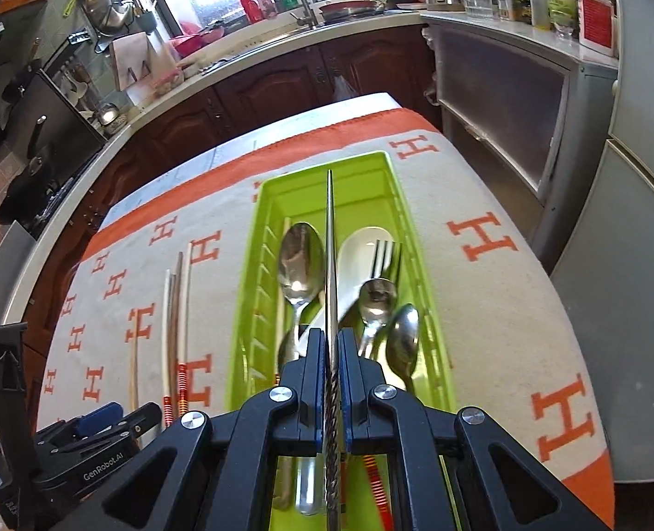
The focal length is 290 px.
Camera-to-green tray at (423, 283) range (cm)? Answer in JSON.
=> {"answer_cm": 15.0}
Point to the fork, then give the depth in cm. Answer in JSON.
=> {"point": [386, 256], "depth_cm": 19.5}
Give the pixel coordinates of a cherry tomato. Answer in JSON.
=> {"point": null}
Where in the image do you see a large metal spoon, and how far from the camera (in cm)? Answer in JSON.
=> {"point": [302, 265], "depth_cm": 20.7}
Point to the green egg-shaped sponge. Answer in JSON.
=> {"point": null}
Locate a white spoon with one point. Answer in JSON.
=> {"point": [362, 247]}
